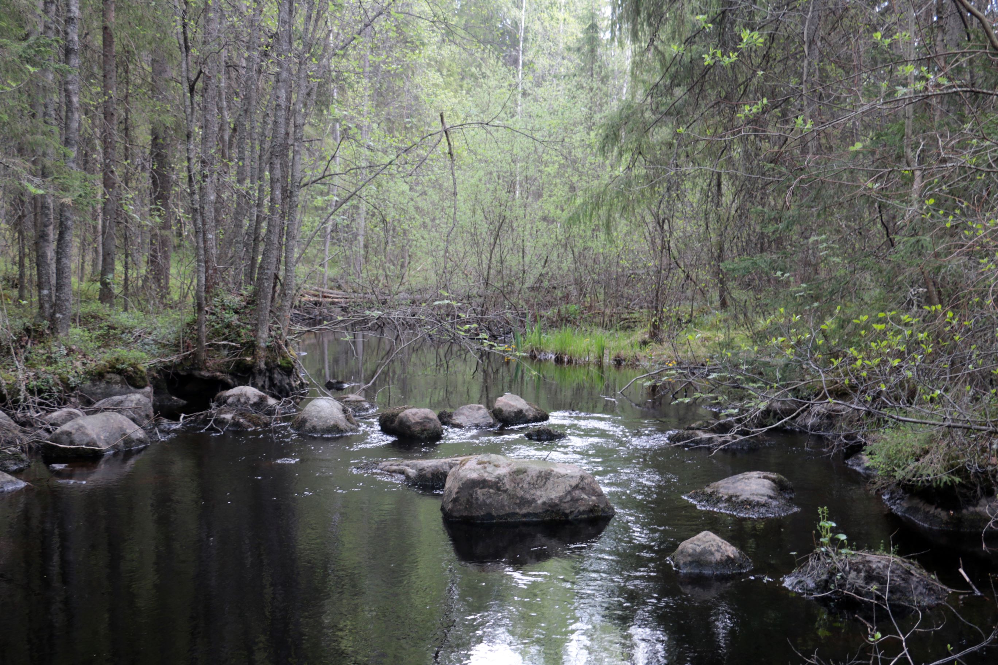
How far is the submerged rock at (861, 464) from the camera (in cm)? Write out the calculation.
Edge pixels: (855, 453), (871, 476)
Physical size ≈ 31.7 cm
Size in pixels = sqrt((871 - 855)^2 + (476 - 453)^2) = 28 px
Focal length ≈ 650 px
Distance = focal length * physical size / size in pixels = 650 * 31.7 / 28 = 735.9 cm
